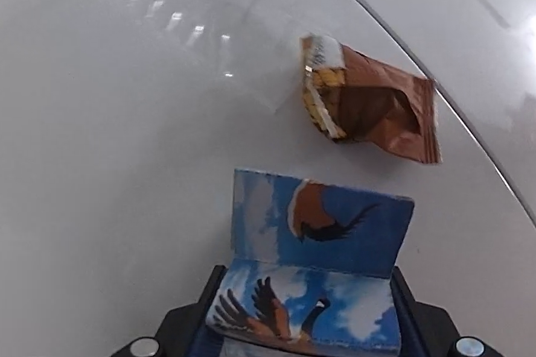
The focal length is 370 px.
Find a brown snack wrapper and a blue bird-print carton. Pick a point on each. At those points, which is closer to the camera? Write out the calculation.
Brown snack wrapper: at (357, 97), depth: about 12.1 cm
Blue bird-print carton: at (306, 293), depth: about 9.2 cm
Comparison: 9.2 < 12.1
Closer to the camera: blue bird-print carton
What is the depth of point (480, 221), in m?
0.146
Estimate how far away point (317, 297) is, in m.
0.091
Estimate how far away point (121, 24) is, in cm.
13.9
